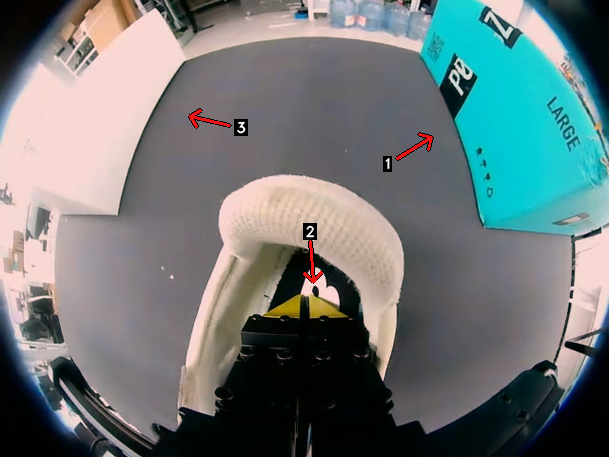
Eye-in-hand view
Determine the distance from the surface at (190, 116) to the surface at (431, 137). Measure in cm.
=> 27.2 cm.
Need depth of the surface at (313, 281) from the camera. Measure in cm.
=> 12.5 cm.
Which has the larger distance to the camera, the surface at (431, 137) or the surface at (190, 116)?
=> The surface at (190, 116).
